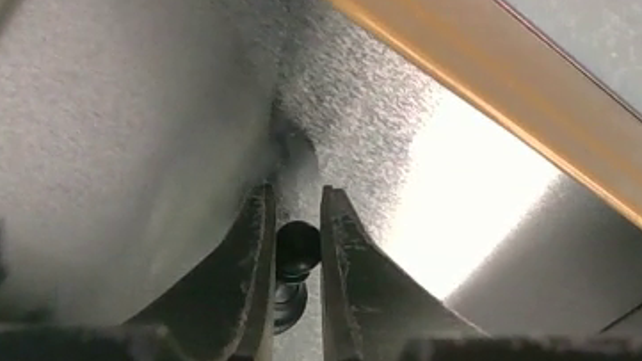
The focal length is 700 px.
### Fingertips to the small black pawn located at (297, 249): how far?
0.015 m

